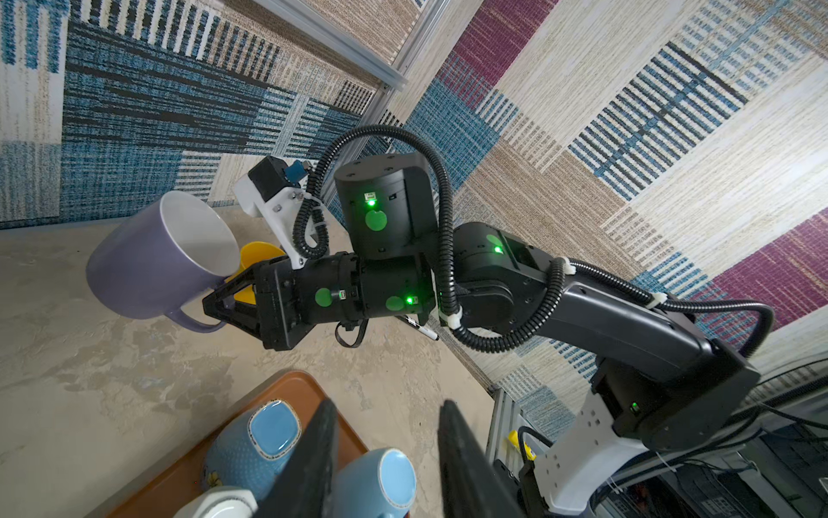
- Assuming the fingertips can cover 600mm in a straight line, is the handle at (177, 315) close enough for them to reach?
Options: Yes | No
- Yes
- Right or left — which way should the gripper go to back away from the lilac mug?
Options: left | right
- right
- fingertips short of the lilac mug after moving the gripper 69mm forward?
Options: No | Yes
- Yes
